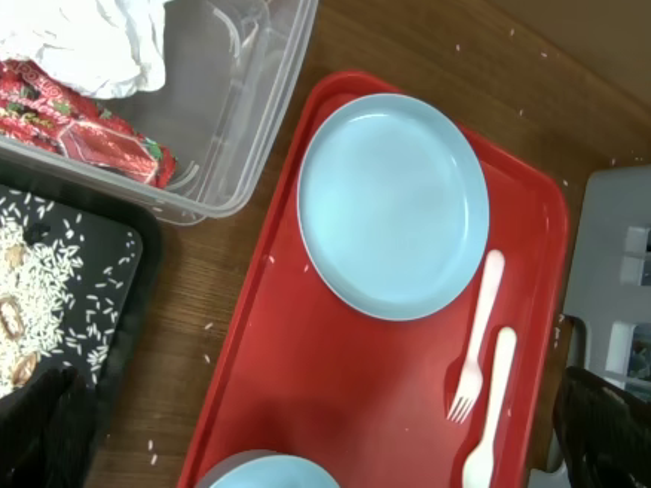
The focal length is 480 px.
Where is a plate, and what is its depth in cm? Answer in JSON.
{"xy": [391, 182], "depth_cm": 40.9}
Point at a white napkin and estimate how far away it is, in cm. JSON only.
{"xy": [64, 11], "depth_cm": 28.1}
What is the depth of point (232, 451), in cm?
34.0
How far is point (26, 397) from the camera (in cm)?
7.6
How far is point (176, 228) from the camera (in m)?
0.340
